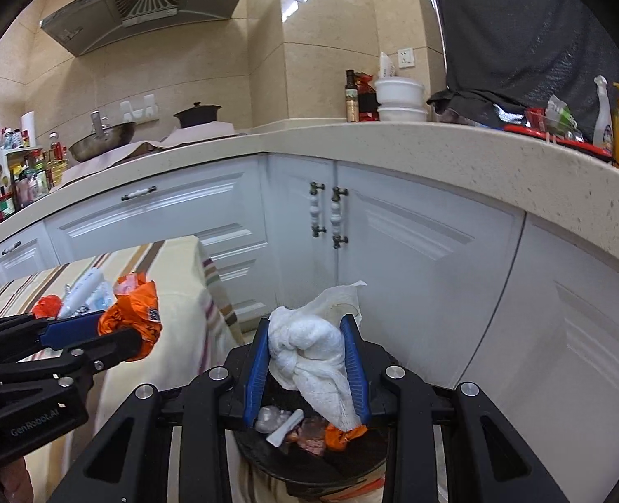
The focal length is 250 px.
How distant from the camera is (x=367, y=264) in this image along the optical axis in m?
0.437

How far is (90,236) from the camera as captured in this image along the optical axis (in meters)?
0.576

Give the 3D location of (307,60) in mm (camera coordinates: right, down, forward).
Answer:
(-3, -707, 742)

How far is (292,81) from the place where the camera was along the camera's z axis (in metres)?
0.757

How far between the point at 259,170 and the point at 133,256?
49.9 centimetres

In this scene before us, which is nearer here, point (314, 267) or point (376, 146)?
point (376, 146)

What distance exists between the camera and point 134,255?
40.2cm

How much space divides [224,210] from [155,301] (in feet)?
2.231

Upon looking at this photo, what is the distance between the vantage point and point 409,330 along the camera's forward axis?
368 mm

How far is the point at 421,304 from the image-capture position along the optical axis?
0.334m

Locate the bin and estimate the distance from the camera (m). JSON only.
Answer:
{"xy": [302, 468], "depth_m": 0.269}

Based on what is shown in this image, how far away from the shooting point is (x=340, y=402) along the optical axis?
98mm

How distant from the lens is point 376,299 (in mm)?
437

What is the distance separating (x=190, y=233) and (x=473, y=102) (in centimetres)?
99.0

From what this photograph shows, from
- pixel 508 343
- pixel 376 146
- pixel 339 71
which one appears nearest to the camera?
pixel 508 343

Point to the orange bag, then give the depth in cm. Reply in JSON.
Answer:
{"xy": [137, 320], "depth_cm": 12.4}

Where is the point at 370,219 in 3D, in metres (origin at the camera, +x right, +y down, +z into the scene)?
(0.098, -0.052, 0.401)

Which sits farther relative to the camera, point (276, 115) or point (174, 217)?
point (276, 115)

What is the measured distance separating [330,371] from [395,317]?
33.3cm
